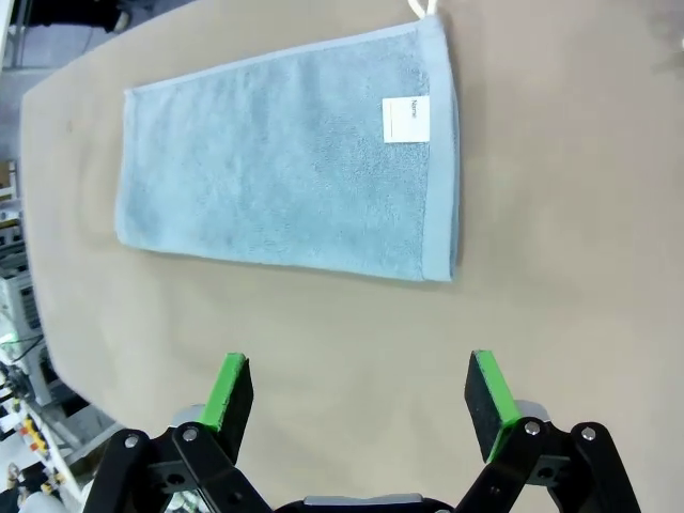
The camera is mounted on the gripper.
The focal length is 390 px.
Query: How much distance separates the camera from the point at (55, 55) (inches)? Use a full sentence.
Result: The range from the camera to the point at (55, 55) is 71.4 inches.
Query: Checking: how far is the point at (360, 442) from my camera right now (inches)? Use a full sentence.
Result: The camera depth at the point at (360, 442) is 13.6 inches.
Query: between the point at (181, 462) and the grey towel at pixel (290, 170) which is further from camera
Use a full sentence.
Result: Of the pair the point at (181, 462) and the grey towel at pixel (290, 170), the one farther out is the grey towel at pixel (290, 170).
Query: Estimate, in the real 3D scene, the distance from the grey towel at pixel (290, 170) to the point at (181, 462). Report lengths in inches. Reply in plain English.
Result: Straight-line distance, the grey towel at pixel (290, 170) to the point at (181, 462): 10.0 inches.
